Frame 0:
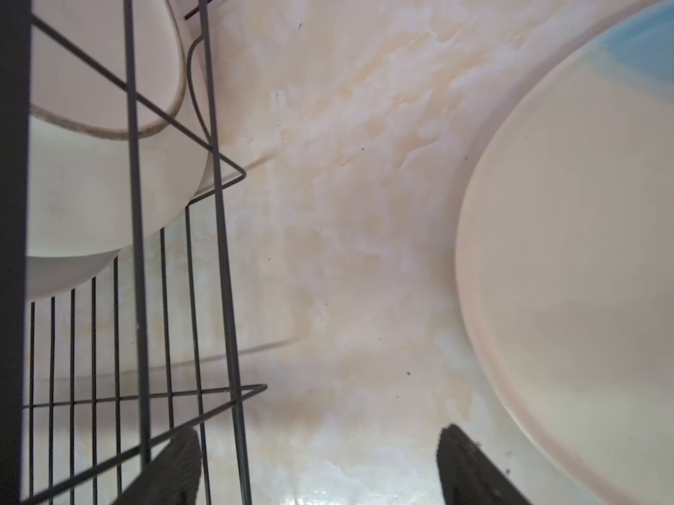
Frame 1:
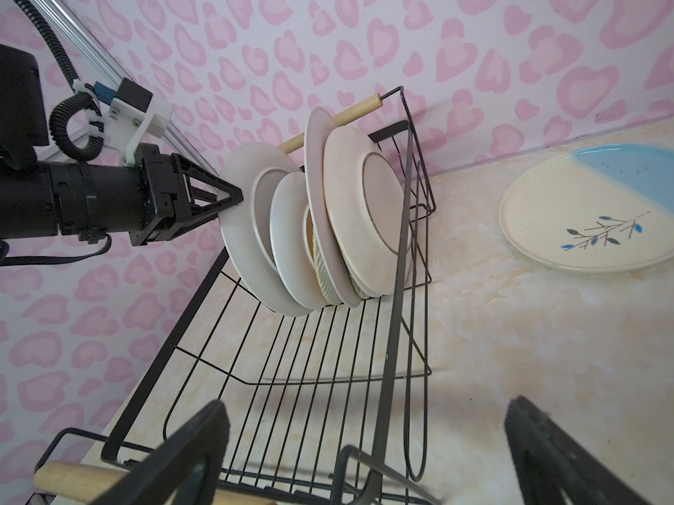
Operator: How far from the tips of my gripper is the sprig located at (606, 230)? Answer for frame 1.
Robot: It's 37.0 centimetres.
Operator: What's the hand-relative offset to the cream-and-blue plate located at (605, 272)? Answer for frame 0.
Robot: You'd move 12.9 centimetres to the right, 2.1 centimetres up and 6.1 centimetres forward.
